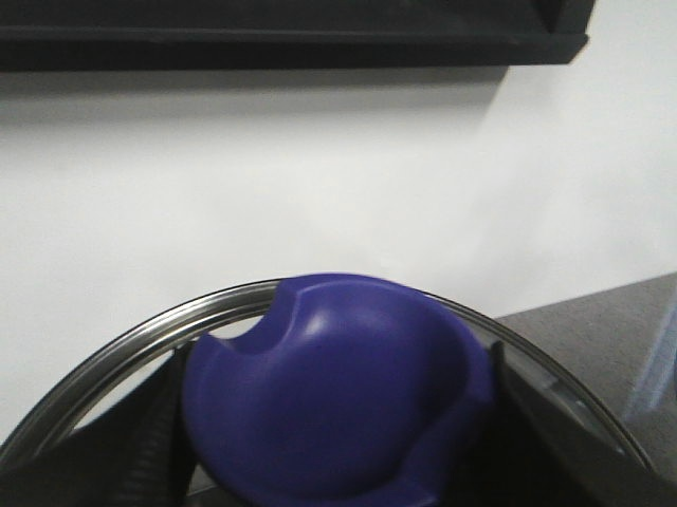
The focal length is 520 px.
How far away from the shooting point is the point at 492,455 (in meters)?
0.109

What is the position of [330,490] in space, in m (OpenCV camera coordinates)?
(-0.002, 0.048, 0.098)

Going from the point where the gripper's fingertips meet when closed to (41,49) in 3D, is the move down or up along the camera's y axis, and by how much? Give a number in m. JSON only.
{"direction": "up", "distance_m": 0.127}

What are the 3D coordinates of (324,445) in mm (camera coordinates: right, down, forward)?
(-3, 43, 106)

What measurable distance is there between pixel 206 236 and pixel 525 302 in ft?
1.311

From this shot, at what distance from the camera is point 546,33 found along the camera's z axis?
39.7cm

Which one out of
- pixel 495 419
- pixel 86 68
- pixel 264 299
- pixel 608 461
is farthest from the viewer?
pixel 86 68

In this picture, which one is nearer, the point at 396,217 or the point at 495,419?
the point at 495,419

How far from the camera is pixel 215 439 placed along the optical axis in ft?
0.302

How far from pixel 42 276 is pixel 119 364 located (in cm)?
26.2

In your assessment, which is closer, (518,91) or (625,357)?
(518,91)

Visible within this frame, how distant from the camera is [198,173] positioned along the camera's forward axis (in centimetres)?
39.5

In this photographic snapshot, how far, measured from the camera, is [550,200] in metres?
0.567

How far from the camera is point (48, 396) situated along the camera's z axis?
0.495ft

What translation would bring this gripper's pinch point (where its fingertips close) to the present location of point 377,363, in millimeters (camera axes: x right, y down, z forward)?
(9, -3, 3)

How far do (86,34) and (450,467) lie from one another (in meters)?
0.274

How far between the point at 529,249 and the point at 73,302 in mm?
458

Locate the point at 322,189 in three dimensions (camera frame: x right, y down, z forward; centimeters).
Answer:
(-1.5, -3.7, 44.5)

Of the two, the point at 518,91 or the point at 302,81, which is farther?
the point at 518,91

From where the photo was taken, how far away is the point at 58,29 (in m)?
0.266

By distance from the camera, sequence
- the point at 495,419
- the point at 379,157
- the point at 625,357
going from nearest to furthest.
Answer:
the point at 495,419 → the point at 379,157 → the point at 625,357

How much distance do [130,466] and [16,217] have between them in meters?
0.329

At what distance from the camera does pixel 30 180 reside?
1.144ft

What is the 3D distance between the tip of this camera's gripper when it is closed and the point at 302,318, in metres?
0.016

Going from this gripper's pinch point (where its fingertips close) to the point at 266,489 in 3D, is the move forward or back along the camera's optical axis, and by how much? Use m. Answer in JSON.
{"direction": "back", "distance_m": 0.030}

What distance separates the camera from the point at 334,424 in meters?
0.110

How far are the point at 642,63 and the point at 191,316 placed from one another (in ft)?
1.789
